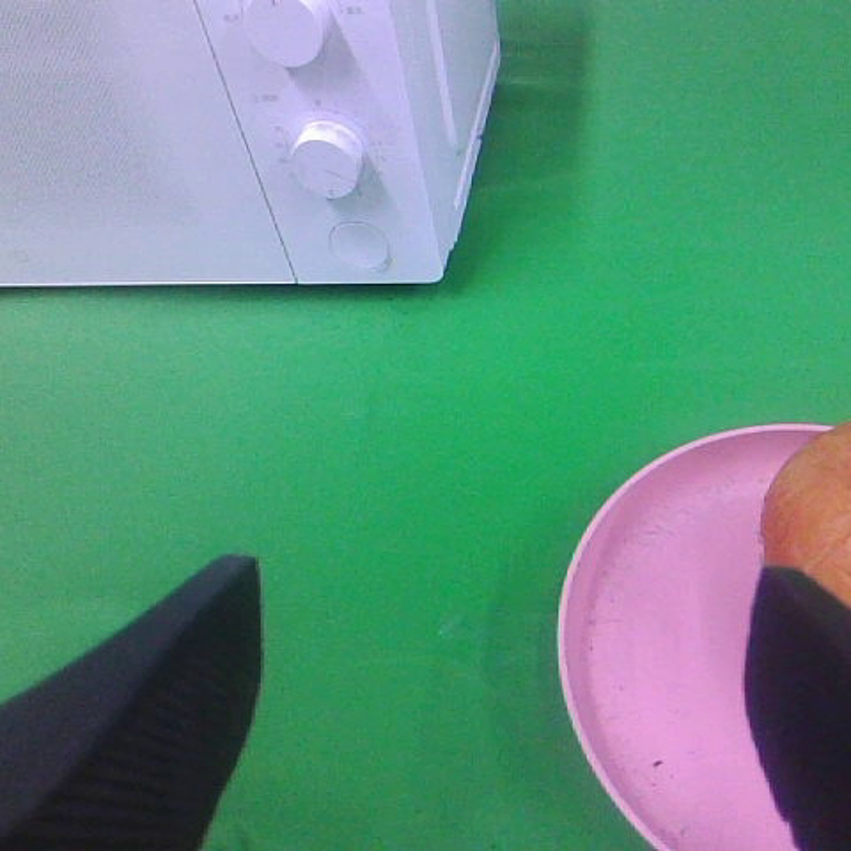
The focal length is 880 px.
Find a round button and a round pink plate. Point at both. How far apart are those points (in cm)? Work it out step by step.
Round button: pixel (288, 31), depth ≈ 41.1 cm
Round pink plate: pixel (662, 577), depth ≈ 38.8 cm
Difference across the image ≈ 29.9 cm
Depth difference = 41.1 - 38.8 = 2.3 cm
Total distance = √(difference across the image² + depth difference²) = √(29.9² + 2.3²) = 30.0 cm
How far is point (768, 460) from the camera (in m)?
0.411
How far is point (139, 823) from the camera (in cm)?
8.0
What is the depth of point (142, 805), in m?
0.081
